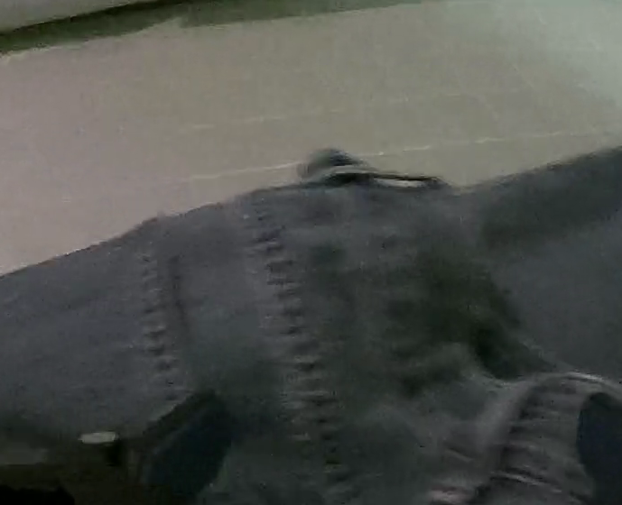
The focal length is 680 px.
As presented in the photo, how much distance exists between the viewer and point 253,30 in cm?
45.0

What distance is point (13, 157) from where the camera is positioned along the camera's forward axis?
0.370 metres

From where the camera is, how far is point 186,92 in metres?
0.402

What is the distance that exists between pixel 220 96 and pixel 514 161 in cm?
17.8

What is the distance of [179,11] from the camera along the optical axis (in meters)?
0.470

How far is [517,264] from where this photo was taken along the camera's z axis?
0.280 metres

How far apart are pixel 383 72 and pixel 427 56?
0.037m

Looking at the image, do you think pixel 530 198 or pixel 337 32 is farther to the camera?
pixel 337 32

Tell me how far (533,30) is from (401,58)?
4.34 inches

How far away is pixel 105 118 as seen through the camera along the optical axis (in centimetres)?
38.9

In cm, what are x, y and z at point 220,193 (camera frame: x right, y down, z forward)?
(-4.6, -3.0, 34.1)

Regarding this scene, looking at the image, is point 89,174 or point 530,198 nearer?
point 530,198

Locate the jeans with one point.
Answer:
(329, 326)

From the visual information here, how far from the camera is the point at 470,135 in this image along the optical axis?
367 millimetres

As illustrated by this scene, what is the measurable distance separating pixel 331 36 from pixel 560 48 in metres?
0.160

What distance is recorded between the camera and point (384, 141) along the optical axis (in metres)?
0.364

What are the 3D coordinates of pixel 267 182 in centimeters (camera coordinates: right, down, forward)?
(-2.3, -3.6, 34.5)
